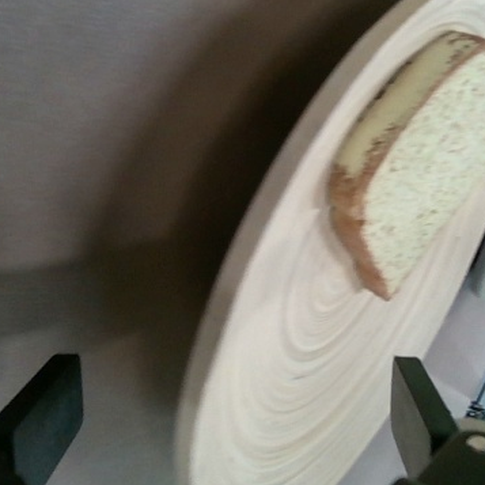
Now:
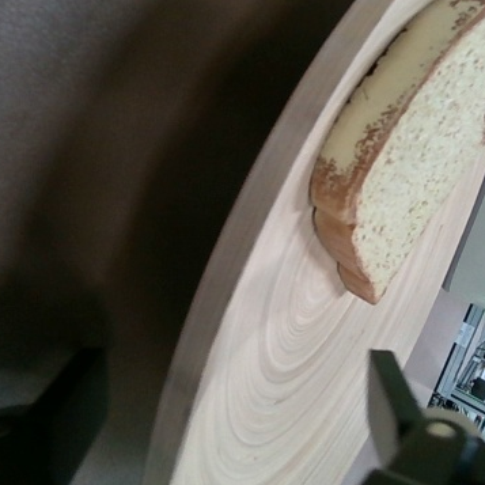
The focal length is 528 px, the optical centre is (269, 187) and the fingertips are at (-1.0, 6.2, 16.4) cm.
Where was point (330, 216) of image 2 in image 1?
[344, 213]
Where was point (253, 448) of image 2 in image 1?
[273, 413]
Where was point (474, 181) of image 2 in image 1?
out of view
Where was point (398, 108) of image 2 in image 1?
[399, 125]
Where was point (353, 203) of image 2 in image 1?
[361, 201]
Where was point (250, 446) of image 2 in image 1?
[271, 410]
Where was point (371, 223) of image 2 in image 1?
[380, 222]
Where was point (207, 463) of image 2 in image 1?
[234, 415]
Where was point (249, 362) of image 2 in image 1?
[270, 332]
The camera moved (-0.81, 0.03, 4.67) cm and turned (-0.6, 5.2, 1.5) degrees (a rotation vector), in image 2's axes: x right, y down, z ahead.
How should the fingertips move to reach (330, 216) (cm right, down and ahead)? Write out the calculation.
In image 1: (344, 213)
Lens distortion: small
Corrected for the turn = (344, 213) rotated by (0.6, -5.2, -1.5) degrees = (296, 206)
Parallax in x = 296 − 330 = -34 px
Pixels from centre = 296 − 269 = 27 px
Depth = (focal length × move right − pixels from centre × move ahead) / parallax = (528 × (-0.81) − 27 × 4.67) / (-34) = (-427.68 − 126.09) / (-34) = -553.77 / (-34) = 16.3 cm
Right of the camera = (x − centre x) × depth / focal length = (330 − 269) × 16.3 / 528 = 1.9 cm
Down from the camera = (y − centre y) × depth / focal length = (216 − 187) × 16.3 / 528 = 0.9 cm
Offset = (right, down, depth) − fingertips = (1.9, 0.9, 16.3) − (-1.0, 6.2, 16.4) = (2.9, -5.3, -0.1) cm
Is that point where the fingertips would close? no
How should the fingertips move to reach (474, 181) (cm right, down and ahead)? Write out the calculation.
In image 1: out of view, so can't triangulate
Depth by eye ≈ 33.9 cm
Right of the camera = (x − centre x) × depth / focal length = (474 − 269) × 33.9 / 528 = 13.2 cm
Down from the camera = (y − centre y) × depth / focal length = (181 − 187) × 33.9 / 528 = -0.4 cm
Offset = (right, down, depth) − fingertips = (13.2, -0.4, 33.9) − (-1.0, 6.2, 16.4) = (14.2, -6.6, 17.5) cm
Is that point where the fingertips would close? no
